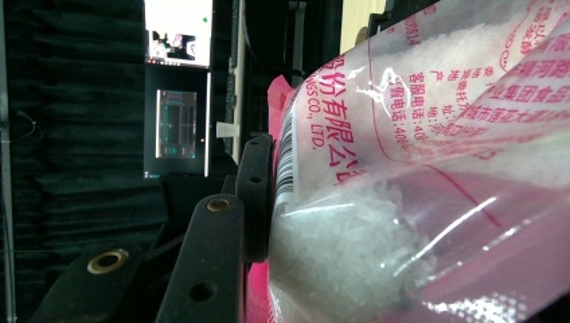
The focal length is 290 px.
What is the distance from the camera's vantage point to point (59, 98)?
1.813m

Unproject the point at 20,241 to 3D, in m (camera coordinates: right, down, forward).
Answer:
(-1.690, 0.509, 1.854)

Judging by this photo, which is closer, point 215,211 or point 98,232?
point 215,211

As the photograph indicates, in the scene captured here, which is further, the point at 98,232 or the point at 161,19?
the point at 98,232

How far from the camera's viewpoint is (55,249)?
1910mm

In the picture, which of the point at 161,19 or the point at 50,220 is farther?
the point at 50,220

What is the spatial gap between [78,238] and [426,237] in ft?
7.853

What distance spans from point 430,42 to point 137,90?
207.7 cm

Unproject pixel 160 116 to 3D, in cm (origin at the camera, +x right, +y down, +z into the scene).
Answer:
(-71.3, -26.0, 166.7)

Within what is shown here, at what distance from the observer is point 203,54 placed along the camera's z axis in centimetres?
168.9

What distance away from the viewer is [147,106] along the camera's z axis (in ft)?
5.401

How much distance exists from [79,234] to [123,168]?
1.724 ft

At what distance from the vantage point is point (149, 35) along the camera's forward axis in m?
1.608

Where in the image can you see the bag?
(405, 167)

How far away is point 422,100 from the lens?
0.129 meters

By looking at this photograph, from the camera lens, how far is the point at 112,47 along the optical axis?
1827mm

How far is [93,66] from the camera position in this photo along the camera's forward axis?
1.824 metres

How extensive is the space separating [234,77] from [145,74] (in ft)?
1.805
